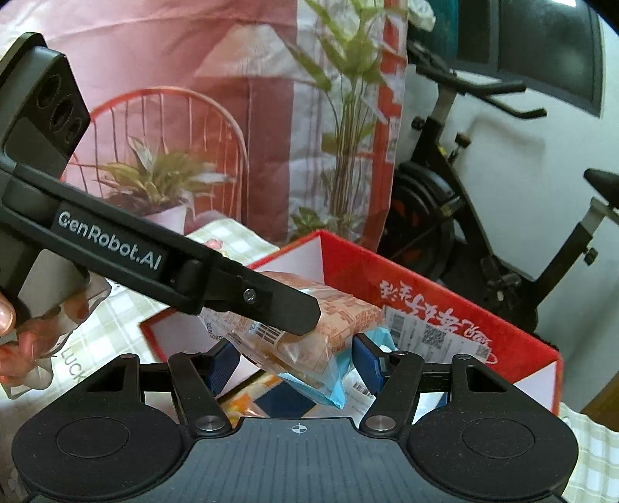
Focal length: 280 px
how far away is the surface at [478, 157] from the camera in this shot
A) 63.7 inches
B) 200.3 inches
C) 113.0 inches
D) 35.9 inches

D

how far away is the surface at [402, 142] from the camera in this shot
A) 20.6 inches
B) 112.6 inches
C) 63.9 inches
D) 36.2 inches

D

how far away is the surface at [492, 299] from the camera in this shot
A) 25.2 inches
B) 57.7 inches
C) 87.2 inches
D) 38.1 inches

A

